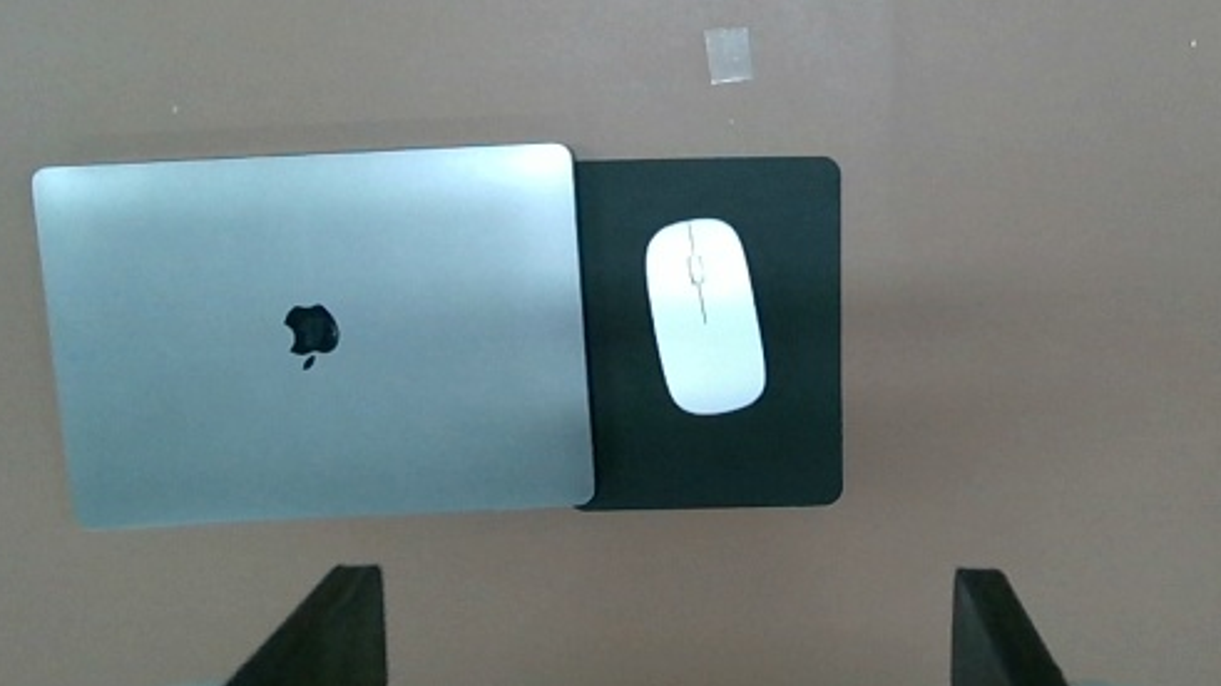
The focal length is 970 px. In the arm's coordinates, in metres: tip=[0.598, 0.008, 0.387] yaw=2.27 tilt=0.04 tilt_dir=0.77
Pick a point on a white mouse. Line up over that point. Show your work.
White mouse: at (700, 279)
Where the gripper would land: (711, 247)
Error right in the image: about -0.007 m
Error up in the image: about -0.016 m
Image right, in the arm's axes = (cos(yaw), sin(yaw)) = (cos(2.27), sin(2.27)) = (-0.644, 0.765)
Image up, in the arm's axes = (-sin(yaw), cos(yaw)) = (-0.765, -0.644)
Move = error right * image right + error up * image up = -0.007 * (-0.644, 0.765) + (-0.016) * (-0.765, -0.644) = (0.017, 0.005) m
Target = tip + move = (0.598, 0.008) + (0.017, 0.005) = (0.615, 0.013) m
Length of the move = sqrt(0.017^2 + 0.005^2) = 0.018 m
Lined up to begin with (within 0.02 m)? 0.018 < 0.02, so yes
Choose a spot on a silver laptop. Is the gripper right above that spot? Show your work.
Silver laptop: at (312, 334)
Where the gripper would land: (711, 247)
Error right in the image: about -0.227 m
Error up in the image: about -0.044 m
Image right, in the arm's axes = (cos(yaw), sin(yaw)) = (cos(2.27), sin(2.27)) = (-0.644, 0.765)
Image up, in the arm's axes = (-sin(yaw), cos(yaw)) = (-0.765, -0.644)
Move = error right * image right + error up * image up = -0.227 * (-0.644, 0.765) + (-0.044) * (-0.765, -0.644) = (0.180, -0.145) m
Target = tip + move = (0.598, 0.008) + (0.180, -0.145) = (0.778, -0.137) m
Length of the move = sqrt(0.180^2 + (-0.145)^2) = 0.231 m
Lined up (within 0.02 m)? 0.231 >= 0.02, so no
